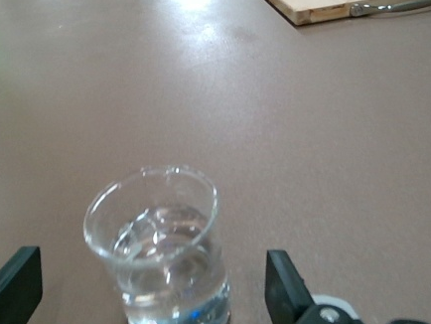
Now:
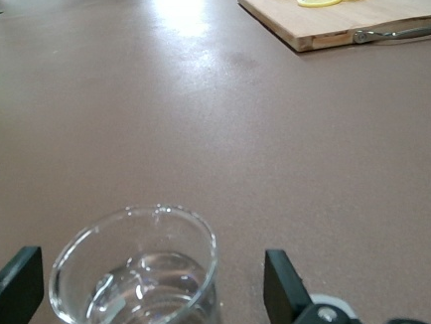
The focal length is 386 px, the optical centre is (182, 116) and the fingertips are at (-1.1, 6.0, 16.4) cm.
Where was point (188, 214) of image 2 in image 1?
[194, 173]
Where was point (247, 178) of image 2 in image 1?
[246, 145]
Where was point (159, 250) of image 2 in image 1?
[171, 205]
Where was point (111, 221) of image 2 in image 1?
[130, 179]
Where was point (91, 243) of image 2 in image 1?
[116, 196]
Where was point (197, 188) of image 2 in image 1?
[200, 154]
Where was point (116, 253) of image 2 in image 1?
[135, 206]
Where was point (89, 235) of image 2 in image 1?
[114, 189]
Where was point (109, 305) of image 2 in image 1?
[129, 249]
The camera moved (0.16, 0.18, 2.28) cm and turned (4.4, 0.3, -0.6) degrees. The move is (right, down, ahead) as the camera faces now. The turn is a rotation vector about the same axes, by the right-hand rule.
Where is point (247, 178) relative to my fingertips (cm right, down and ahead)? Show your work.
In image 1: (246, 145)
Lens distortion: small
Without the rotation = (246, 145) rotated by (-4.4, -0.3, 0.6) degrees = (244, 176)
Disparity in x = 244 - 247 = -3 px, too small to triangulate
Estimated depth: about 23.1 cm
Right of the camera = (x - centre x) * depth / focal length = (247 - 182) * 23.1 / 386 = 3.9 cm
Down from the camera = (y - centre y) * depth / focal length = (178 - 116) * 23.1 / 386 = 3.7 cm
From the fingertips = (right, down, depth) - fingertips = (3.9, 3.7, 23.1) - (-1.1, 6.0, 16.4) = (5.0, -2.3, 6.7) cm
Between the fingers? no
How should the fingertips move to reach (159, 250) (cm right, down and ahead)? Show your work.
In image 1: (171, 205)
Lens distortion: small, but the shift is too small to rely on once the turn is undone
Estimated depth: about 16.8 cm
Right of the camera = (x - centre x) * depth / focal length = (159 - 182) * 16.8 / 386 = -1.0 cm
Down from the camera = (y - centre y) * depth / focal length = (250 - 116) * 16.8 / 386 = 5.8 cm
From the fingertips = (right, down, depth) - fingertips = (-1.0, 5.8, 16.8) - (-1.1, 6.0, 16.4) = (0.1, -0.2, 0.4) cm
Between the fingers? yes
